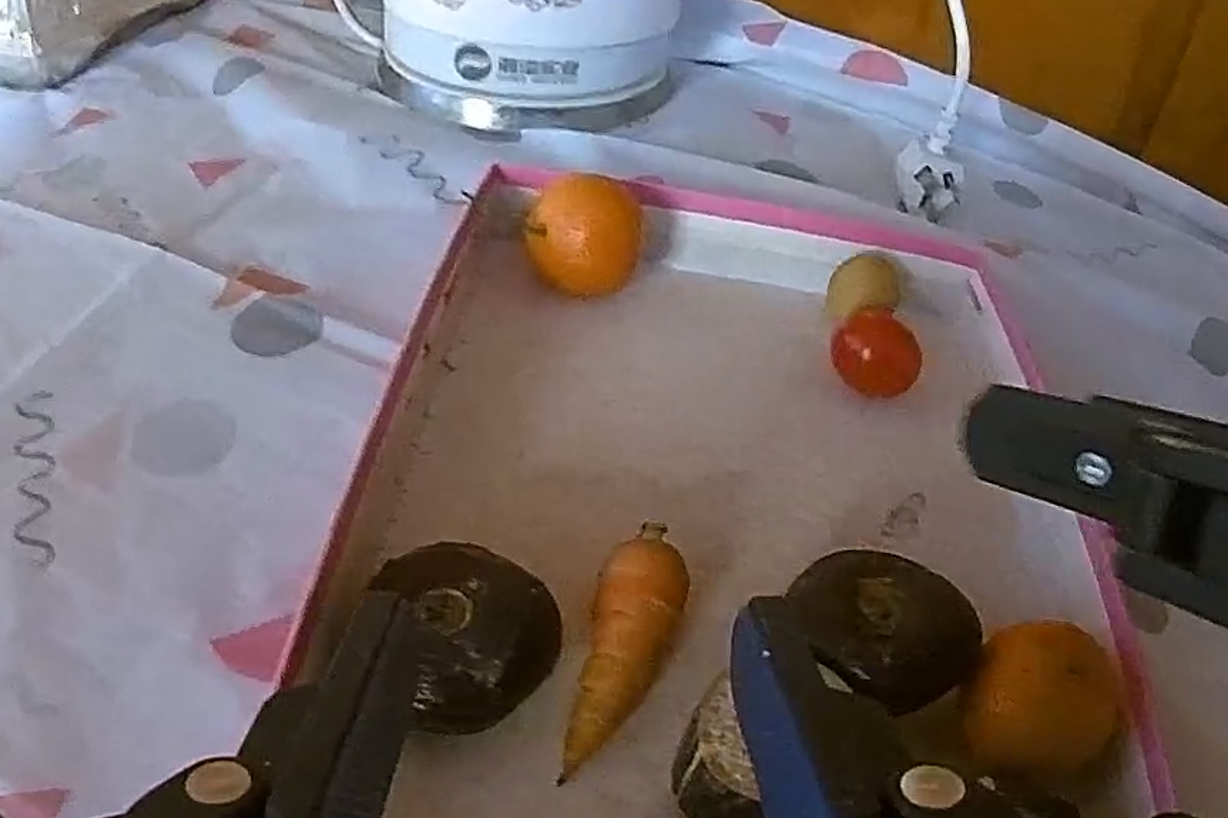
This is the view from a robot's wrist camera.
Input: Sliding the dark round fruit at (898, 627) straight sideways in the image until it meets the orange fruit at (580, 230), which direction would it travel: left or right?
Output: left
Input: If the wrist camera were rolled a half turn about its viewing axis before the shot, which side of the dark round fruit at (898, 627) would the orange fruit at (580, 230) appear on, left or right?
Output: right
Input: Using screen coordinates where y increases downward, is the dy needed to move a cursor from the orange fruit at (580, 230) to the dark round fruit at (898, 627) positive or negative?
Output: positive
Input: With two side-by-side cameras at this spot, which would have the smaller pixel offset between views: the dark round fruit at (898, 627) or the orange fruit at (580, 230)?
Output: the orange fruit
